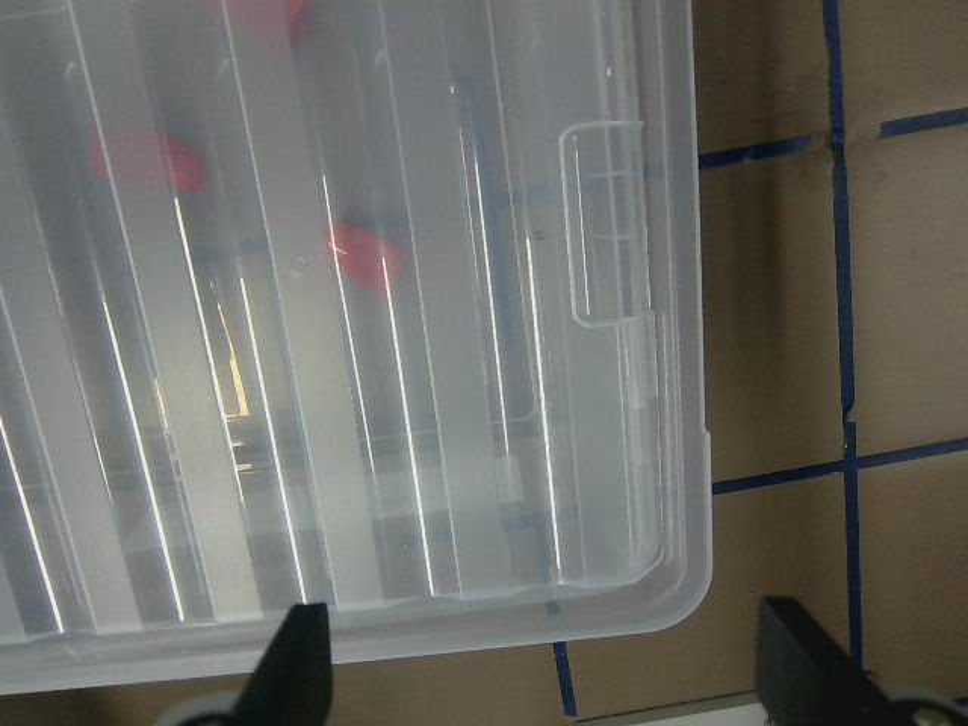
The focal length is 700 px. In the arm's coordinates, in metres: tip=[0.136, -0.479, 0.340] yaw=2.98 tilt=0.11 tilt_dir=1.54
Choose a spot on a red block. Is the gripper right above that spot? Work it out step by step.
Red block: pixel (354, 256)
Going straight down, the gripper lands at: (498, 346)
Error right in the image ≈ -0.082 m
Error up in the image ≈ 0.071 m
Image right, in the arm's axes = (cos(yaw), sin(yaw)) = (cos(2.98), sin(2.98)) = (-0.987, 0.161)
Image up, in the arm's axes = (-sin(yaw), cos(yaw)) = (-0.161, -0.987)
Move = error right × image right + error up × image up = -0.082 × (-0.987, 0.161) + 0.071 × (-0.161, -0.987) = (0.070, -0.083) m
Goal = tip + move = (0.136, -0.479) + (0.070, -0.083) = (0.206, -0.562) m
Length of the move = √(0.070² + (-0.083)²) = 0.109 m
Lined up (within 0.02 m)? 0.109 ≥ 0.02, so no
